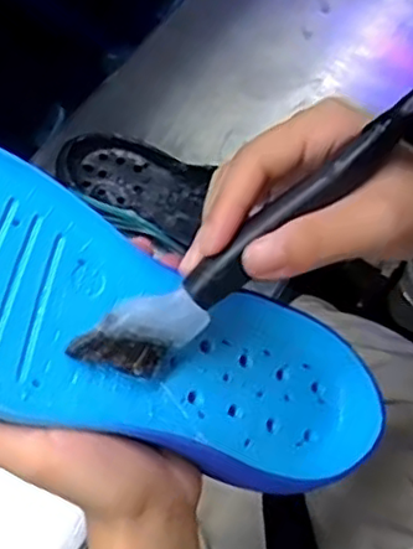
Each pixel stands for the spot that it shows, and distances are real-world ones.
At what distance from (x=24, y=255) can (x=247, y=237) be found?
0.090 meters

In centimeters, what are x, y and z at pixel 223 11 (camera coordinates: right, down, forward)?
(1.6, -24.9, 69.9)

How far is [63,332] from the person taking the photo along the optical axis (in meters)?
0.296

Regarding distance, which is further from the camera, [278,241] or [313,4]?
[313,4]

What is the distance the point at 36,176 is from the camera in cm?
29.1

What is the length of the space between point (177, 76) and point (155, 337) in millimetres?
440

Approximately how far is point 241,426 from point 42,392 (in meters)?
0.093

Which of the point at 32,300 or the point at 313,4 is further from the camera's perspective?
the point at 313,4

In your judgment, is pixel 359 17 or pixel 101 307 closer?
pixel 101 307

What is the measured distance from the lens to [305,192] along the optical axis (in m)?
0.281

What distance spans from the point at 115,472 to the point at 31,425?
0.122 ft

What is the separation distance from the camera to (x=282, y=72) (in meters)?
0.687

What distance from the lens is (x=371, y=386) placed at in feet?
1.129

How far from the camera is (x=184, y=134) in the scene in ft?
2.196

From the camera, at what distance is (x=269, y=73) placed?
687mm

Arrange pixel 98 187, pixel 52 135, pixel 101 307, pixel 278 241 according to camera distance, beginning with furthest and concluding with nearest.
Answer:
1. pixel 52 135
2. pixel 98 187
3. pixel 101 307
4. pixel 278 241

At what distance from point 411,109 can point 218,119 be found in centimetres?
40.7

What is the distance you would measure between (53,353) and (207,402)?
72mm

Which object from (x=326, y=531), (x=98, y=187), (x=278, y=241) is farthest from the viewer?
(x=98, y=187)

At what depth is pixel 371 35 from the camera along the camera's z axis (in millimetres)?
719

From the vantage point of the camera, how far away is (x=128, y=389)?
0.300 meters

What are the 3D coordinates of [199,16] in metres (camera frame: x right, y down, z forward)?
(-0.008, -0.242, 0.692)

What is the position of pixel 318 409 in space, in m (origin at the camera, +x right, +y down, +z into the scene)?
(0.052, 0.064, 0.352)
